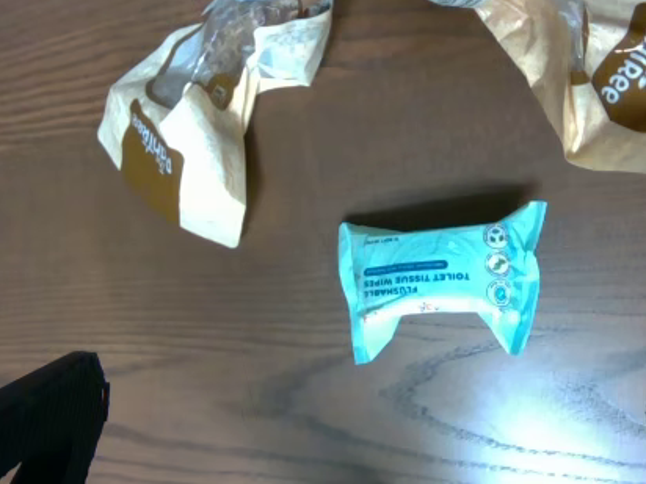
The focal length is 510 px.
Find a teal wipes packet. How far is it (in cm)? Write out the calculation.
Location: (458, 270)
Edges: (343, 290), (537, 277)
Apparent size = √((537 - 343)² + (290 - 277)²) = 194 px
Real size ≈ 11.1 cm
Depth = focal length · real size / apparent size = 510 · 11.1 / 194 = 29.2 cm
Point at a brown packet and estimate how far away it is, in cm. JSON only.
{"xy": [621, 24], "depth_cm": 26.0}
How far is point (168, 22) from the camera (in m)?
0.375
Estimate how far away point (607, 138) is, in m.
0.250
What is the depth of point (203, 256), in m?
0.372
